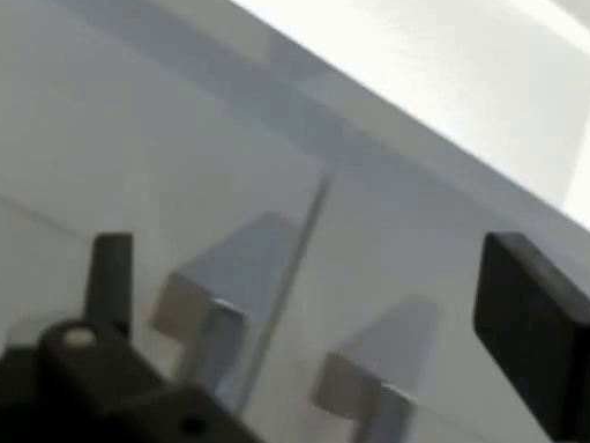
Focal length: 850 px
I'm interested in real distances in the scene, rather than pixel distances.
I'm wondering how far pixel (143, 87) is from pixel (6, 235). 0.061 meters
nearer the camera? pixel (518, 56) or pixel (245, 83) pixel (245, 83)
What's the distance to pixel (143, 87) from the camera position? 0.248 meters
Ranking pixel (6, 235) and pixel (453, 261) by distance from the camera, which comes out farther? pixel (453, 261)
